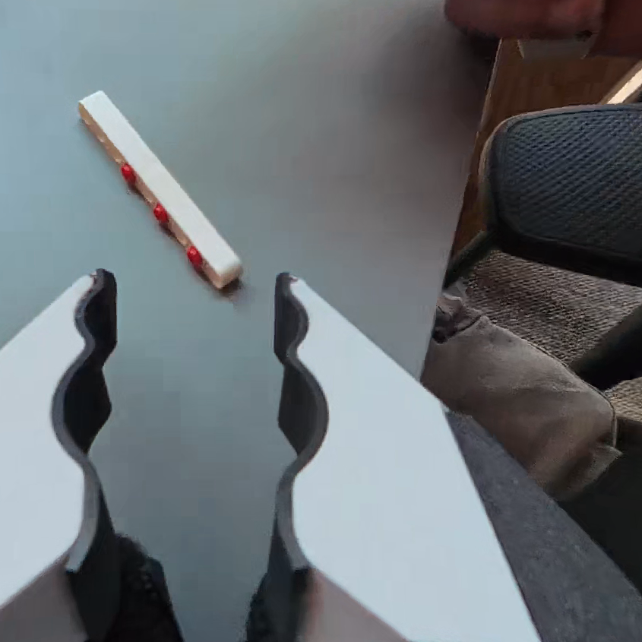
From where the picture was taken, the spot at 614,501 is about 303 mm away.
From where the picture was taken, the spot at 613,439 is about 394 mm away.
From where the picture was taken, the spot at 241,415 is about 159 mm away.
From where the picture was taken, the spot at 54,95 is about 178 mm away.
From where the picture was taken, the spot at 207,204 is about 180 mm away.
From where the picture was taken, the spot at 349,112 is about 208 mm away.
